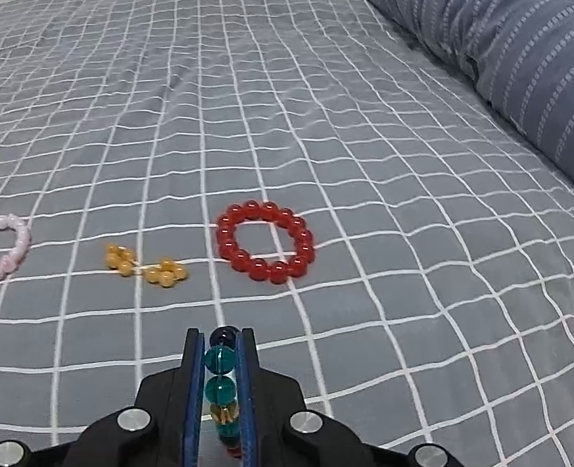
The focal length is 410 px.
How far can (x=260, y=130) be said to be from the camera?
428 mm

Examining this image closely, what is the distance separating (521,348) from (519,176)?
0.726ft

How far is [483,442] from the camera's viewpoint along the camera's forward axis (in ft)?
0.628

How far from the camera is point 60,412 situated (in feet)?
0.580

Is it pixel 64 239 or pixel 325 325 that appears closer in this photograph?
pixel 325 325

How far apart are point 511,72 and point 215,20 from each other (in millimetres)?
570

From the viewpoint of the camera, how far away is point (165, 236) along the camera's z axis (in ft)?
0.934

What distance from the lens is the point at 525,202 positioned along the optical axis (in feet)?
1.135

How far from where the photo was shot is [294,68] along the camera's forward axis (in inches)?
22.81

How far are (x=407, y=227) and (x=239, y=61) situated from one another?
0.419 metres

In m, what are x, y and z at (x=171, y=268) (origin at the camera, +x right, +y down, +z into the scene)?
(-0.075, 0.022, 0.256)

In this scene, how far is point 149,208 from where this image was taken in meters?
0.307

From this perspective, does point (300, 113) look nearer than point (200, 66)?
Yes

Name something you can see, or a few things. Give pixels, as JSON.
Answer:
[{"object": "red bead bracelet", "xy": [266, 243]}, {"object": "multicoloured glass bead bracelet", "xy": [221, 391]}]

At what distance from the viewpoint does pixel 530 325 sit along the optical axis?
24.8 cm

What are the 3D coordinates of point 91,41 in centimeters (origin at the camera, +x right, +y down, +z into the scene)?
(-36.6, -37.9, 65.8)

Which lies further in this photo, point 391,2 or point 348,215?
point 391,2

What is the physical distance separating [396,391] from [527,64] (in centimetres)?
42.7
